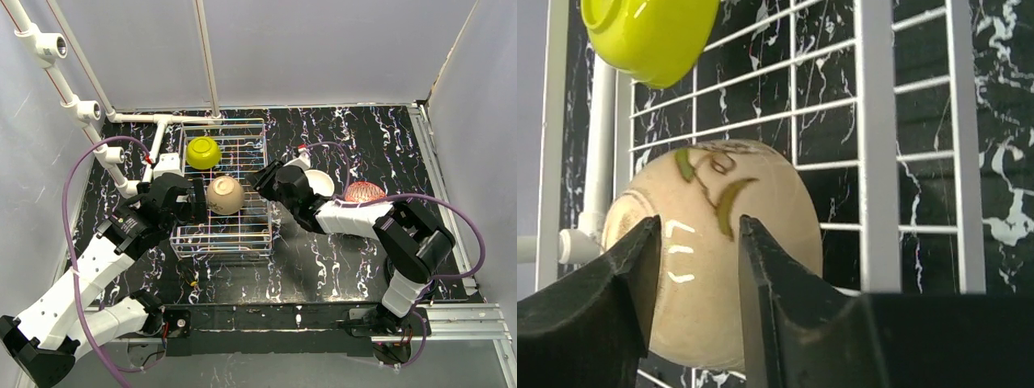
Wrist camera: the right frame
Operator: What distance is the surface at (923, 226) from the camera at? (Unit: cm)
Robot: 22.7
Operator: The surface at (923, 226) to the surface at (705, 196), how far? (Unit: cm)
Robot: 10.2
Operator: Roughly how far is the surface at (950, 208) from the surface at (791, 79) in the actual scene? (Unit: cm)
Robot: 12.6
